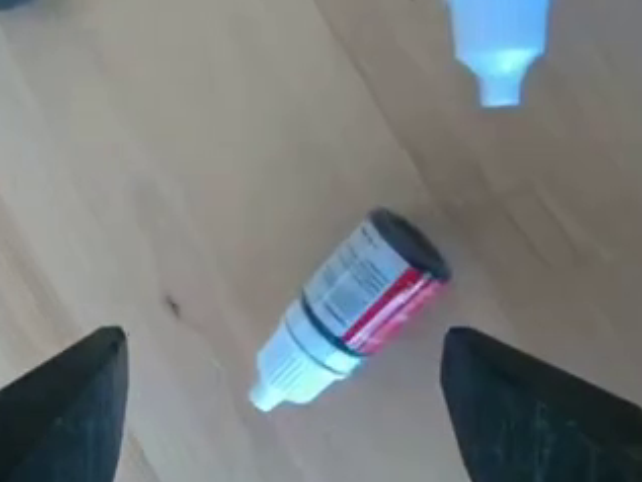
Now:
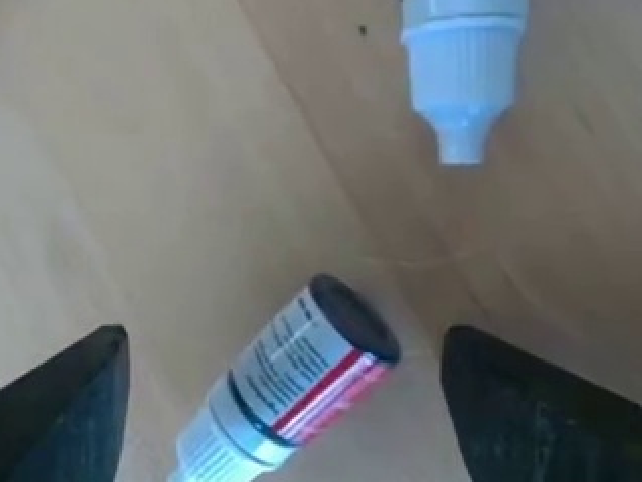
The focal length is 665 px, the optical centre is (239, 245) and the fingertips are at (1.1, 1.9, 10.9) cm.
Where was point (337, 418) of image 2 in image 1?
[398, 329]
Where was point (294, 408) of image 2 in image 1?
[360, 321]
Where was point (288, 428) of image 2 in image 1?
[355, 339]
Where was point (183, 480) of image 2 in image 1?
[264, 391]
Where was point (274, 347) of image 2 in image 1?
[341, 269]
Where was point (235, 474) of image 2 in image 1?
[310, 383]
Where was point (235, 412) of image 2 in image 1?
[309, 327]
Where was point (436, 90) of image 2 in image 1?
[476, 41]
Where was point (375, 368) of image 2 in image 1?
[430, 284]
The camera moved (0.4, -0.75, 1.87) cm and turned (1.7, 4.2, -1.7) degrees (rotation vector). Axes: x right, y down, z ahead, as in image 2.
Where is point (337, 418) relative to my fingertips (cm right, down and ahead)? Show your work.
In image 1: (398, 329)
Lens distortion: small
Corrected for the turn = (398, 329) rotated by (-1.7, -4.2, 1.7) degrees = (345, 352)
Shift in y = 352 - 418 = -66 px
Pixels from centre = 352 - 245 = 107 px
Depth = (focal length * move down - pixels from centre * move ahead) / shift = (665 * (-0.75) - 107 * 1.87) / (-66) = (-498.75 - 200.09) / (-66) = -698.84 / (-66) = 10.6 cm
Right of the camera = (x - centre x) * depth / focal length = (337 - 239) * 10.6 / 665 = 1.6 cm
Down from the camera = (y - centre y) * depth / focal length = (418 - 245) * 10.6 / 665 = 2.8 cm
From the fingertips = (right, down, depth) - fingertips = (1.6, 2.8, 10.6) - (1.1, 1.9, 10.9) = (0.5, 0.9, -0.3) cm
Between the fingers? yes
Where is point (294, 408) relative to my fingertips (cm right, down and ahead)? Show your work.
In image 1: (360, 321)
Lens distortion: small
Corrected for the turn = (360, 321) rotated by (-1.7, -4.2, 1.7) degrees = (308, 343)
Shift in y = 343 - 408 = -65 px
Pixels from centre = 343 - 245 = 98 px
Depth = (focal length * move down - pixels from centre * move ahead) / shift = (665 * (-0.75) - 98 * 1.87) / (-65) = (-498.75 - 183.26) / (-65) = -682.01 / (-65) = 10.5 cm
Right of the camera = (x - centre x) * depth / focal length = (294 - 239) * 10.5 / 665 = 0.9 cm
Down from the camera = (y - centre y) * depth / focal length = (408 - 245) * 10.5 / 665 = 2.6 cm
From the fingertips = (right, down, depth) - fingertips = (0.9, 2.6, 10.5) - (1.1, 1.9, 10.9) = (-0.2, 0.7, -0.4) cm
Between the fingers? yes
